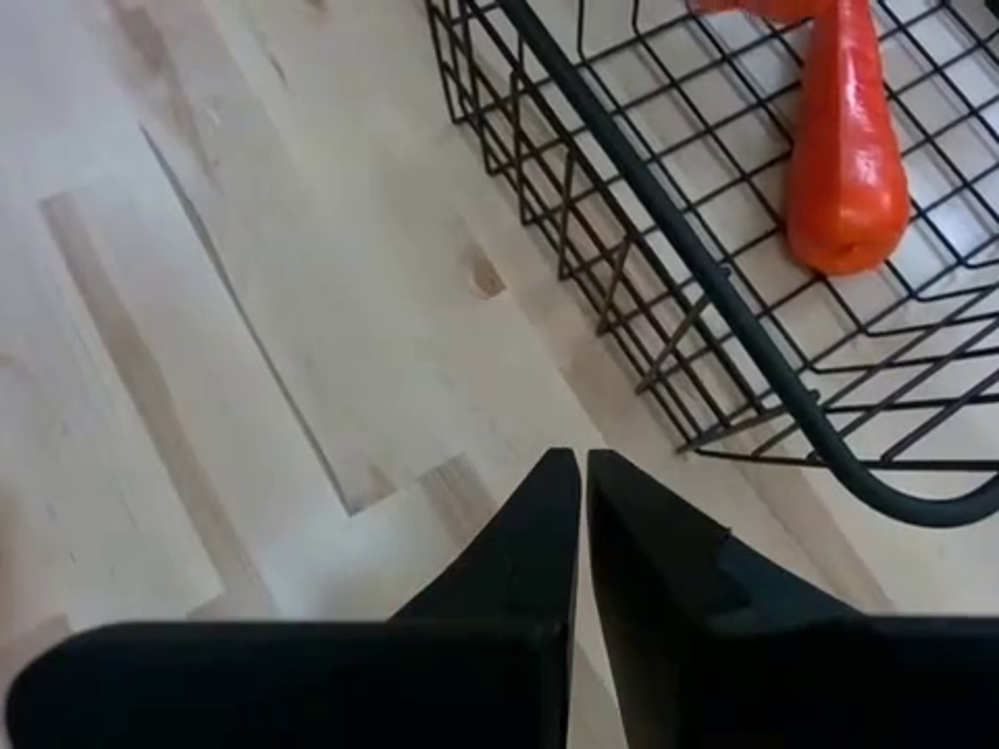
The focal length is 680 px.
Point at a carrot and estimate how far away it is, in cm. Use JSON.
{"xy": [848, 190], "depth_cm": 23.6}
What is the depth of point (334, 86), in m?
0.269
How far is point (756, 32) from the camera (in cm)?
29.9
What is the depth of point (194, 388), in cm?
23.1
